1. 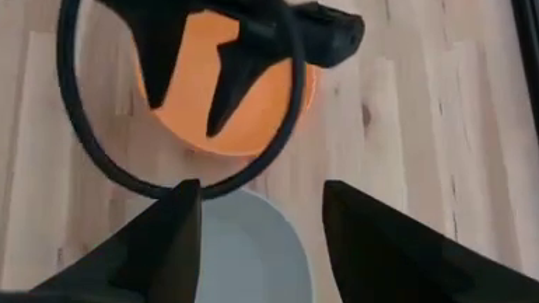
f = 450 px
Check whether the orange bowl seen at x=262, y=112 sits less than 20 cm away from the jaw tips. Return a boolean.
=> false
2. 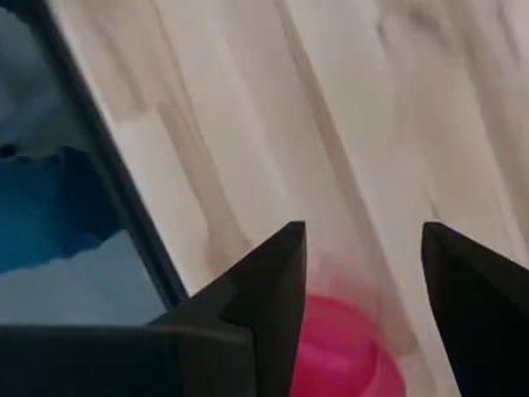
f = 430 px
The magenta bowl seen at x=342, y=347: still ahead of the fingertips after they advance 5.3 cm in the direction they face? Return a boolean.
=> true
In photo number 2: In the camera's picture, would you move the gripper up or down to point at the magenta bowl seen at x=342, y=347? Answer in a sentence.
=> Pointing the TCP at the magenta bowl seen at x=342, y=347 means moving it in the image down.
